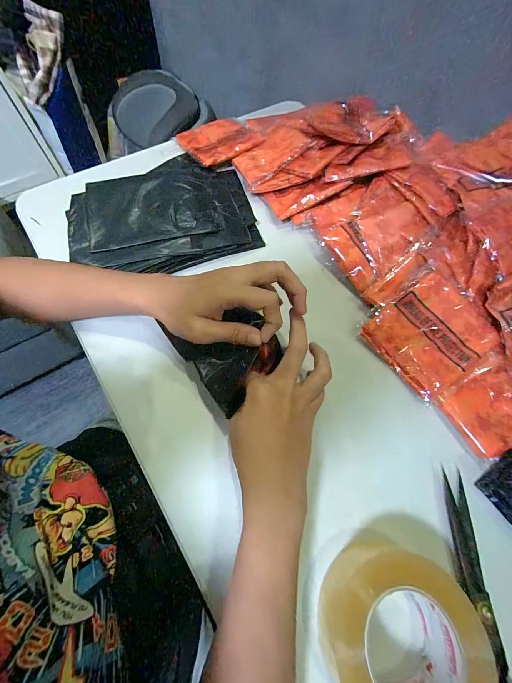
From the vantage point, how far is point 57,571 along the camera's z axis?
0.268 m

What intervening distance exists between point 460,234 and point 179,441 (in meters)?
0.438

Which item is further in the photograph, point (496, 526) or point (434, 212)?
point (434, 212)

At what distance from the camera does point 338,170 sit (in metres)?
0.426

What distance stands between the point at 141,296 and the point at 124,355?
10.4cm

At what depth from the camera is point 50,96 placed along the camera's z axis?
2.640 ft

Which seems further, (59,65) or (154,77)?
(154,77)

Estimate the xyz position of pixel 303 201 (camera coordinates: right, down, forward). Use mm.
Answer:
(75, -223, 441)

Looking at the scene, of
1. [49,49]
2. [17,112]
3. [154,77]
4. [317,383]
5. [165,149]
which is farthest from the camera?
[154,77]

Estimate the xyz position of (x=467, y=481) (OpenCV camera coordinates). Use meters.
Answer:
(0.237, 0.156, 0.318)

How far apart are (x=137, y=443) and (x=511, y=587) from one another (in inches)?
16.12

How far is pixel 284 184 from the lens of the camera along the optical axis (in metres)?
0.454

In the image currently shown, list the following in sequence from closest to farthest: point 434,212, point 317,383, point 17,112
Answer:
1. point 317,383
2. point 434,212
3. point 17,112

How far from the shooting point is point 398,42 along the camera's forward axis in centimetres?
65.3

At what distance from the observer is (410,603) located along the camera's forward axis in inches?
10.70

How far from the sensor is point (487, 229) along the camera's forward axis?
1.131 feet

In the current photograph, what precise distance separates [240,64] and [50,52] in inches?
21.53

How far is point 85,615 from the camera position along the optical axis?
0.232 m

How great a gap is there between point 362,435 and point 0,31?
145.4cm

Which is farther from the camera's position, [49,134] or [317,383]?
[49,134]

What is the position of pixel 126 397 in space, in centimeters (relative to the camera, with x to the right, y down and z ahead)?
(-15.7, 6.7, 33.6)

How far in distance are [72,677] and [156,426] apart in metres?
0.189

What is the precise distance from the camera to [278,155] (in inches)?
18.10
